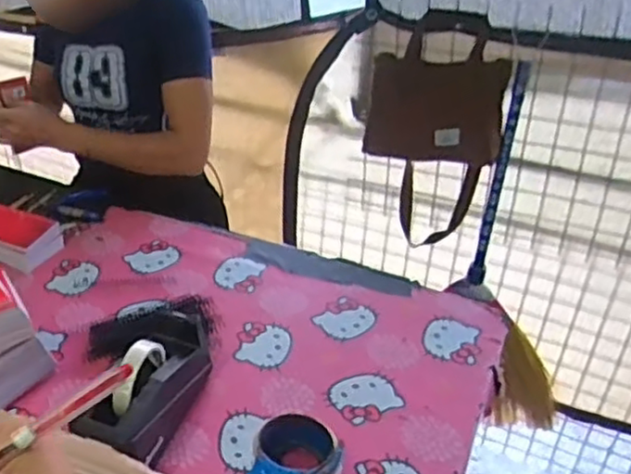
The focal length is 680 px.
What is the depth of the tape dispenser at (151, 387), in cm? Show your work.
Opposite edges: (164, 306), (130, 457)
Actual span ~ 17.4 cm
Apparent span = sqrt((164 - 130)**2 + (457 - 306)**2) = 155 px
Distance = focal length * actual span / apparent span = 680 * 17.4 / 155 = 76.3 cm
